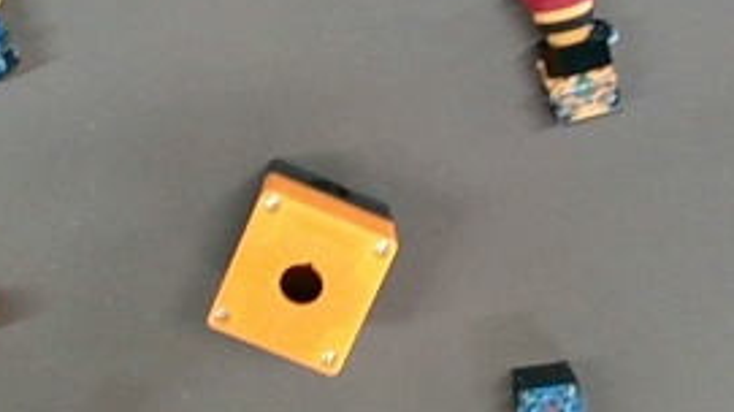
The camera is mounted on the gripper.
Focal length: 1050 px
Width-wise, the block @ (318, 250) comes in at 3 inches.
